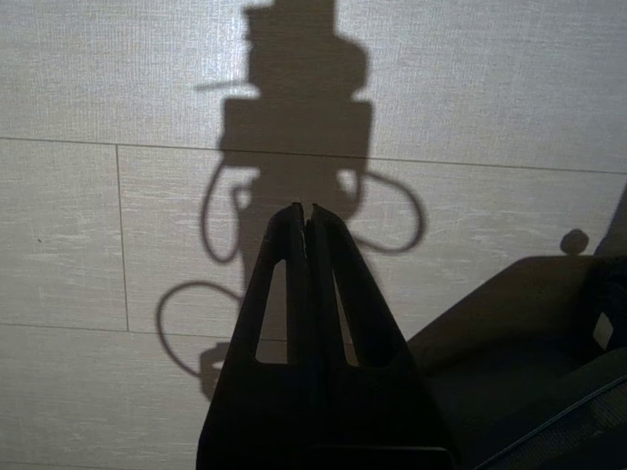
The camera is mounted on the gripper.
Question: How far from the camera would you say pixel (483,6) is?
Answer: 403 millimetres

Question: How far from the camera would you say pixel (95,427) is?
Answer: 528 millimetres

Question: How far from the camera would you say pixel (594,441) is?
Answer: 291 millimetres

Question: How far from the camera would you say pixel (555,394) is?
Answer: 332 millimetres

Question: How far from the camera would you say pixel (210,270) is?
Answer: 466 millimetres

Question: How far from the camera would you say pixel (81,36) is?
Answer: 380 millimetres

